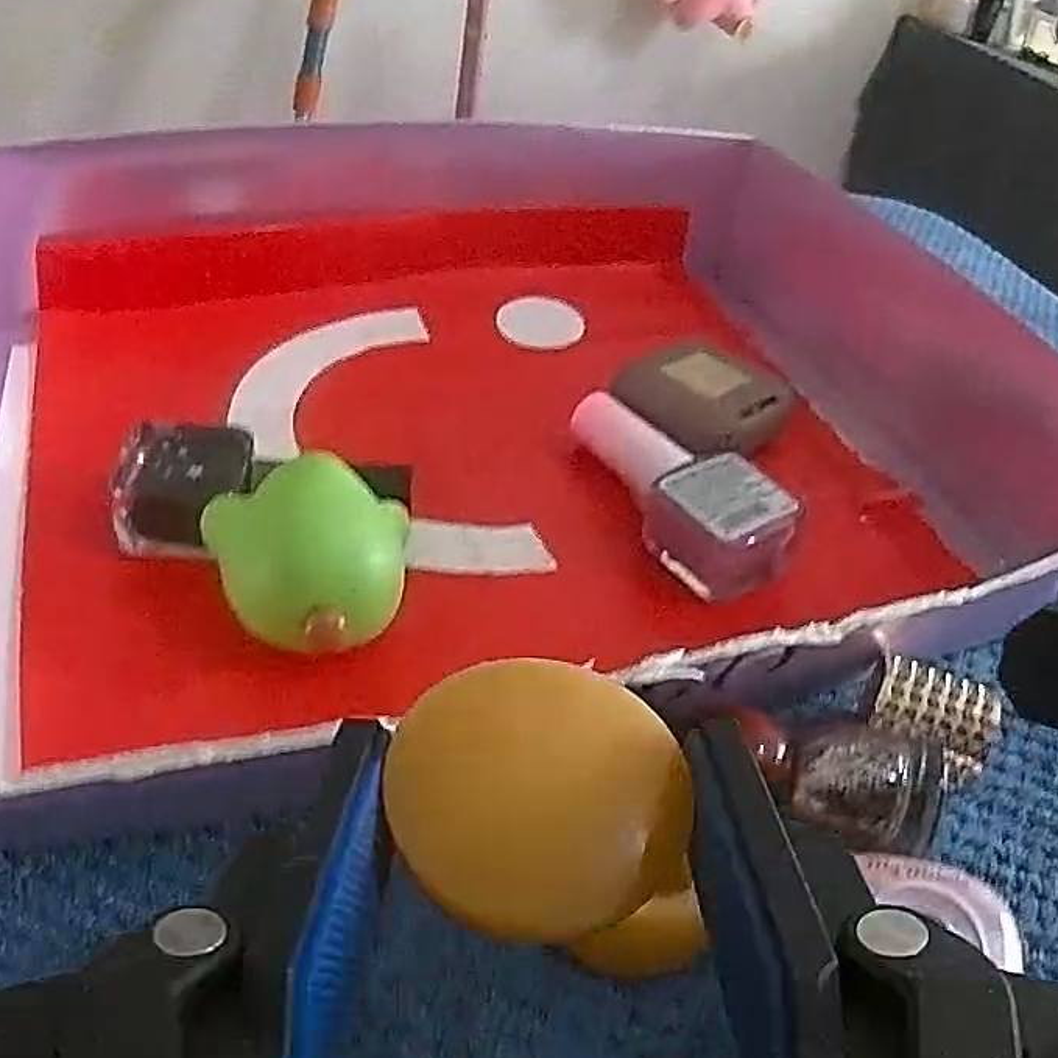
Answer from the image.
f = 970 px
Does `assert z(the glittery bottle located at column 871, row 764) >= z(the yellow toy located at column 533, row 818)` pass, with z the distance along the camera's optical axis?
Yes
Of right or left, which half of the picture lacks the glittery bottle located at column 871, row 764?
Left
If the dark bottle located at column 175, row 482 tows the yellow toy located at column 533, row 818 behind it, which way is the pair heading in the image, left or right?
Left
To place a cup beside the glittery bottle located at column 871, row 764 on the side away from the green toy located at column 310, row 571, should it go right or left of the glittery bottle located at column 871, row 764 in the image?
Right
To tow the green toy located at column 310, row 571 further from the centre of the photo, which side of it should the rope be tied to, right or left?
Left
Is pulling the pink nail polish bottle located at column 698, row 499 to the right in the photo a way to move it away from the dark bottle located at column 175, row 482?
Yes
